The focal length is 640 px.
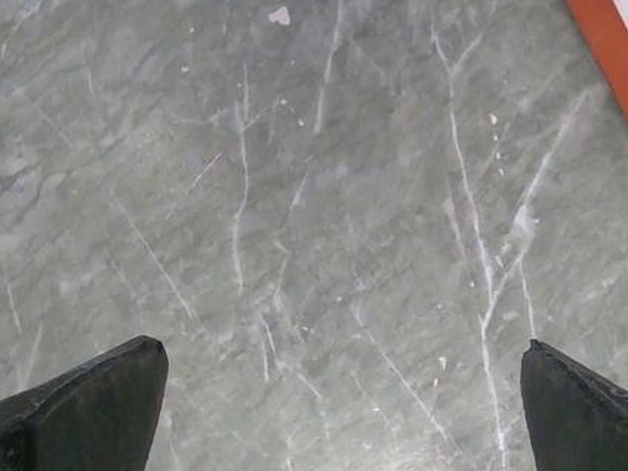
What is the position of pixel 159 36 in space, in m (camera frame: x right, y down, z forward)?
(-0.089, -0.115, 0.387)

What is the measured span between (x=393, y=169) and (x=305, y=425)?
0.162 meters

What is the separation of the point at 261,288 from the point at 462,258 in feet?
0.394

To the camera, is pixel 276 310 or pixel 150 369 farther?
pixel 276 310

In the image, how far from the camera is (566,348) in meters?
0.363

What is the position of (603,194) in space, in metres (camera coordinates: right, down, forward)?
(0.168, -0.024, 0.359)

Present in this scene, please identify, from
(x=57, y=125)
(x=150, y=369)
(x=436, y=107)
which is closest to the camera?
(x=150, y=369)

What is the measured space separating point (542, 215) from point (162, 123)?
229mm

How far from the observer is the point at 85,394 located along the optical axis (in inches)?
4.31

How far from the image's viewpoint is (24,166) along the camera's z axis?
39.8cm

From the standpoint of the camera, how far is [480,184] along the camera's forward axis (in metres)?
0.368

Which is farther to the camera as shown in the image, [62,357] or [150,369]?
[62,357]

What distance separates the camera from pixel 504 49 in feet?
1.196

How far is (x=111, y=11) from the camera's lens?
0.390m

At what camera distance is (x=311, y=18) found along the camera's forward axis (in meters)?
0.377

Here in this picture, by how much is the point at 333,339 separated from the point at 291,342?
0.085 ft

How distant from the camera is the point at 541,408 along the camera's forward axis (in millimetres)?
126

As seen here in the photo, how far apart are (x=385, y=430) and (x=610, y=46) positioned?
0.256 m

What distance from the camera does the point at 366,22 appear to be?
373 millimetres

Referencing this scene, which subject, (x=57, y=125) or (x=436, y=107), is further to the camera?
(x=57, y=125)

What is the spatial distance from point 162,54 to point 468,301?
0.755ft

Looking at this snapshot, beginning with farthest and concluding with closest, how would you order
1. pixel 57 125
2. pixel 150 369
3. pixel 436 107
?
pixel 57 125 → pixel 436 107 → pixel 150 369

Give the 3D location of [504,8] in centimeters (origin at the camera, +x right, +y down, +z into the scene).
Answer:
(10.9, -12.9, 36.4)
